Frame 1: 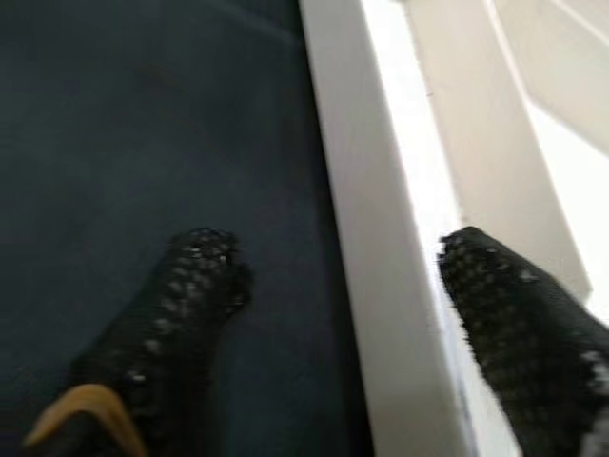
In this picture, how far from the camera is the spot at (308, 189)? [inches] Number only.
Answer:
6
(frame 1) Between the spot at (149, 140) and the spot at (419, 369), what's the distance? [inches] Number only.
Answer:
4
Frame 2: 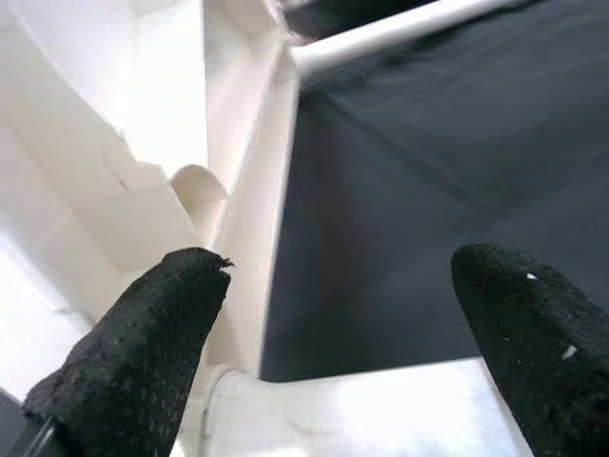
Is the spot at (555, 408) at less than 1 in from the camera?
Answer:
no
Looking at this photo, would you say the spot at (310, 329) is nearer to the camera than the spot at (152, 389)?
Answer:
no
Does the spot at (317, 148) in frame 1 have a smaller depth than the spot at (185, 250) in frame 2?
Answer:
no
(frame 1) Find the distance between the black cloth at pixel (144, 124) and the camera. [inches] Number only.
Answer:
5
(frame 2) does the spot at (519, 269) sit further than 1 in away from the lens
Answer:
yes
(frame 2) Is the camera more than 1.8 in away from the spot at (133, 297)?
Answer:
yes
